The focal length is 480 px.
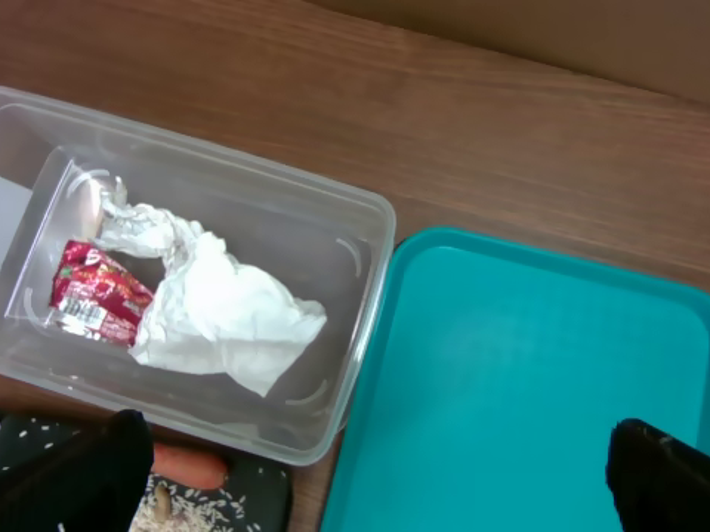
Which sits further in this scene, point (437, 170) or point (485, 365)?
point (437, 170)

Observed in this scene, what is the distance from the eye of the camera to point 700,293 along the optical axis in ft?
1.289

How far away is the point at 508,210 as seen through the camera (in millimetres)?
429

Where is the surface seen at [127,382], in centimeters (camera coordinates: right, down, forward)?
(-19.0, 9.7, 41.2)

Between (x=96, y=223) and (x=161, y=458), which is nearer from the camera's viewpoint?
(x=161, y=458)

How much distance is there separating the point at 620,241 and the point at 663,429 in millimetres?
164

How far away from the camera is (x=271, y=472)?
0.396m

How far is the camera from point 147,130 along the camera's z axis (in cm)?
34.9

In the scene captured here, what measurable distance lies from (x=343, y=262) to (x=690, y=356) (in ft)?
1.016

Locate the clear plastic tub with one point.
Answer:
(203,148)

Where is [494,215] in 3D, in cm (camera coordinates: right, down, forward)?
(12.7, -4.6, 42.9)

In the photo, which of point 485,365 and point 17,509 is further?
point 485,365

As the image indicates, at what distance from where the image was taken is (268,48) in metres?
0.467

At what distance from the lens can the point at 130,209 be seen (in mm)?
408

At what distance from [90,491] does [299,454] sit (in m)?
0.242

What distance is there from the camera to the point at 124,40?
1.559ft

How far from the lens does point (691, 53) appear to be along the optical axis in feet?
1.258

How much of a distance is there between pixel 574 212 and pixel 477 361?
6.42 inches
